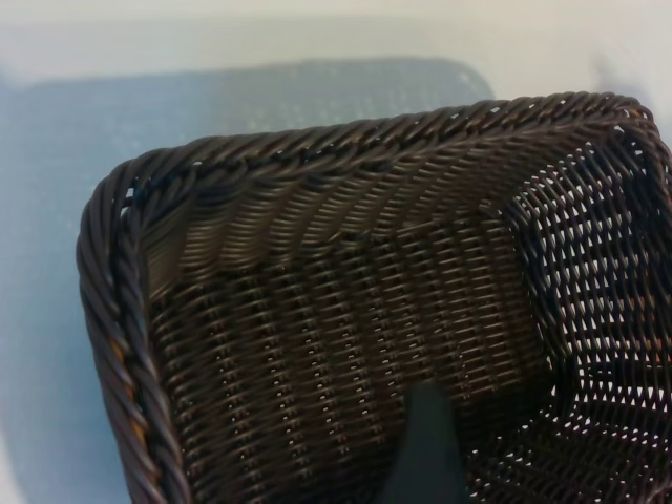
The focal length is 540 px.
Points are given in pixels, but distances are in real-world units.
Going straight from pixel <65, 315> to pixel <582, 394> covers 7.3 inches.
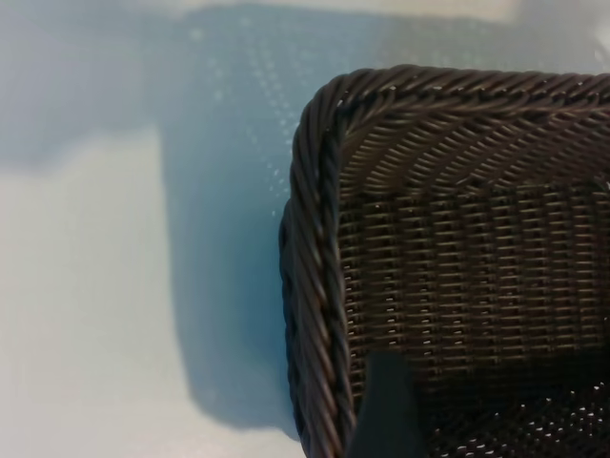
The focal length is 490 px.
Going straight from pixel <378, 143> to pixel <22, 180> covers 4.3 inches.
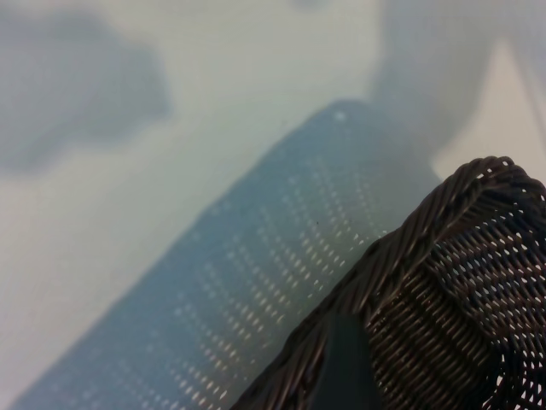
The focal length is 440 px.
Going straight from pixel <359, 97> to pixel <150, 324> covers 5.4 inches.
